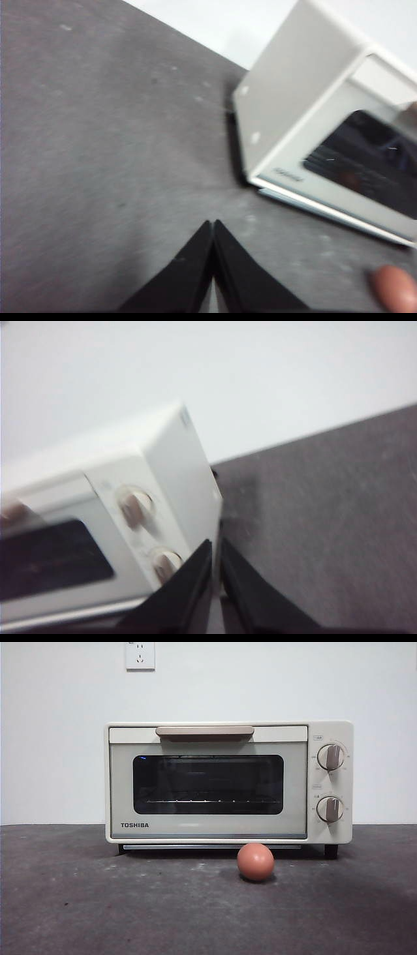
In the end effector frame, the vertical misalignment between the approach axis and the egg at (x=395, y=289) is 19.8cm down.
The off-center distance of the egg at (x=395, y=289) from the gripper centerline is 21.4cm to the right.
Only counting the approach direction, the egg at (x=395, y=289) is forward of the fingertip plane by 16.8cm.
